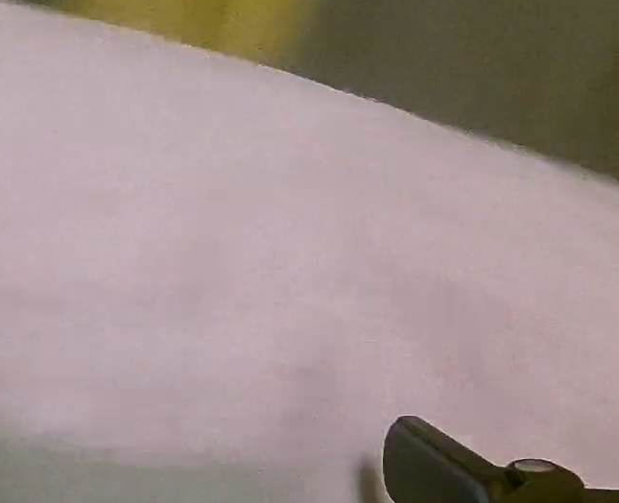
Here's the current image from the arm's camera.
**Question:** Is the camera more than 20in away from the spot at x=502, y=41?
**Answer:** yes

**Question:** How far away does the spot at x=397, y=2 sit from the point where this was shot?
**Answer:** That's 39.3in.

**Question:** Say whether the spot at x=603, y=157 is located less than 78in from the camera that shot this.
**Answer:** yes

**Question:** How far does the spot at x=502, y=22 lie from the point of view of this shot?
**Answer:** The camera is 39.8in from the spot at x=502, y=22.

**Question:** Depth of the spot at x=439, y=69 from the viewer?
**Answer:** It's roughly 42.2in from the lens.

